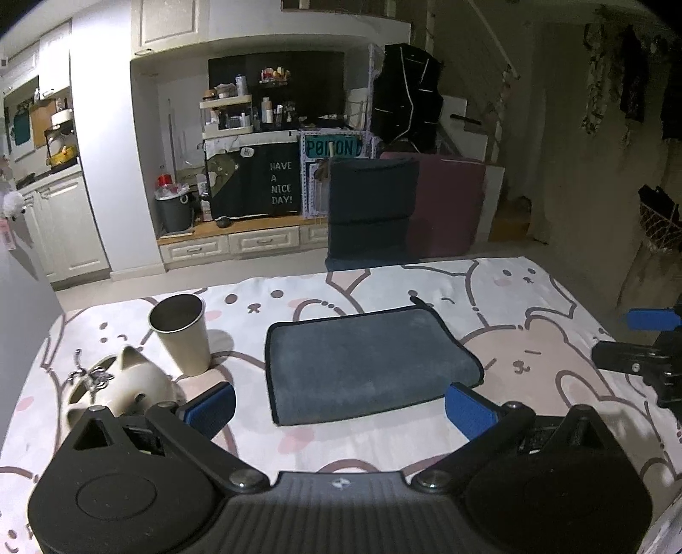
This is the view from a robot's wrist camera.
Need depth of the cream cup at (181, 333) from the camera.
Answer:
0.374 metres
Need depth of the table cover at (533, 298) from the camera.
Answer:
0.621 metres
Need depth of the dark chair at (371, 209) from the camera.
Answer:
1.242 metres
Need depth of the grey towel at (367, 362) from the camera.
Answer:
0.461 metres
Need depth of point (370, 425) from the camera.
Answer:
0.392 metres
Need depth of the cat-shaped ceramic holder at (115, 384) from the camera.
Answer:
0.294 metres
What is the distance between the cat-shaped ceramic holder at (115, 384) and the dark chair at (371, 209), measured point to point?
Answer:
1.139 metres
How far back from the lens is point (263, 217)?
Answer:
2.116 metres
